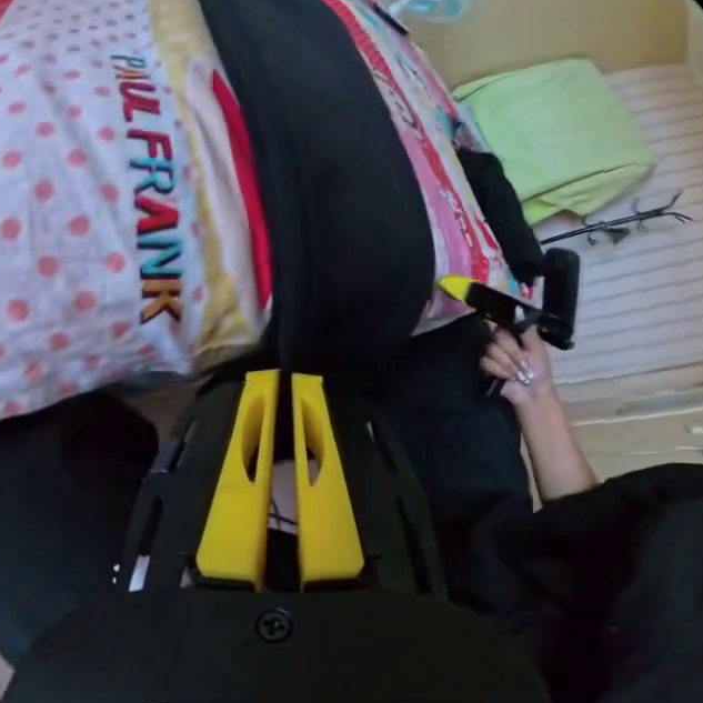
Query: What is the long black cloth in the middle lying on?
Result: It is lying on top of a colorful printed pillow or cushion.
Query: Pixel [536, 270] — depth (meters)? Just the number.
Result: 0.801
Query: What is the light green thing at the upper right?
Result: It is a folded piece of light green cloth.
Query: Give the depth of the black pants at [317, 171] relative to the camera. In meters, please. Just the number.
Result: 0.204
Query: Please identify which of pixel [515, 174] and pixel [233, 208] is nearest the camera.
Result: pixel [233, 208]
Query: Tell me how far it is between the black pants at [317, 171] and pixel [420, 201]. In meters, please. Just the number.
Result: 0.135
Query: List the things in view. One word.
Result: cloth, pillow, gripper, hand, sleeve
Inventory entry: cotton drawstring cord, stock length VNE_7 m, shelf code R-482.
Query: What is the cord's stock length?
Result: The stock length of the cord is VNE_7 m.
